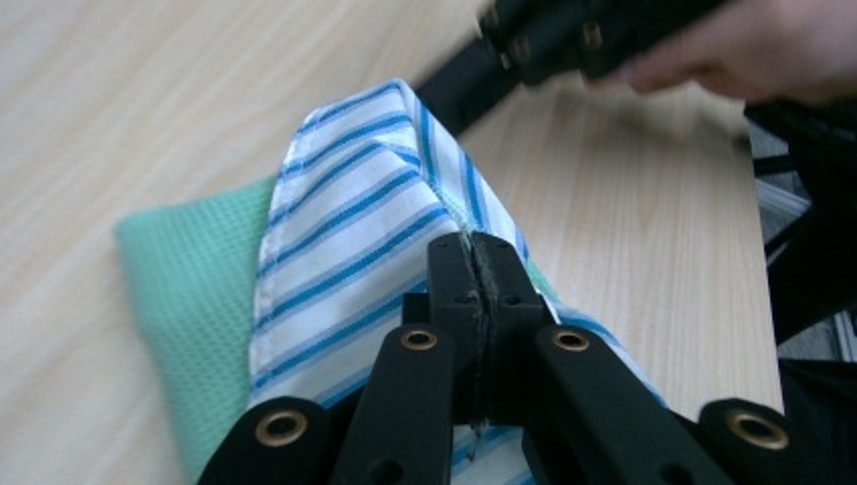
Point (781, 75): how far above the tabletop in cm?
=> 7.5 centimeters
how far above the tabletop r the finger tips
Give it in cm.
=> 6.0 centimeters
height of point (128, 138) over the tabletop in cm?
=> 0.0 centimeters
